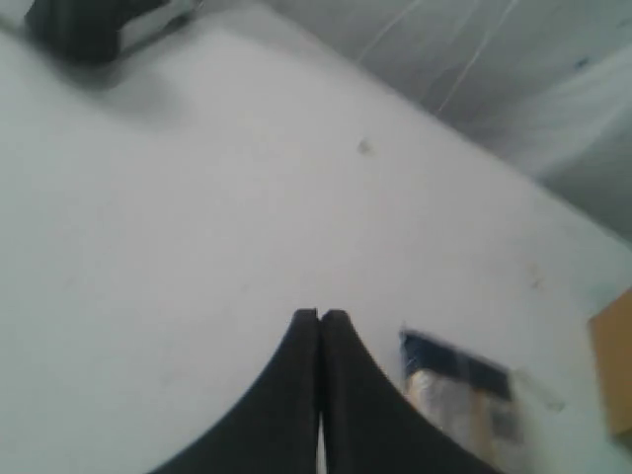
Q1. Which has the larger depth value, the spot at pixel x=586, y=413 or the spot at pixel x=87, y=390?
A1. the spot at pixel x=586, y=413

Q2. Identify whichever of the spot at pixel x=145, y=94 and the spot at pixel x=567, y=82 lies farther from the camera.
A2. the spot at pixel x=567, y=82

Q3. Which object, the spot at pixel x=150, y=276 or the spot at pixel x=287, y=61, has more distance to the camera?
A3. the spot at pixel x=287, y=61

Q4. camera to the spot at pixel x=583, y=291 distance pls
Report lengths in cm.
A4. 55.8 centimetres

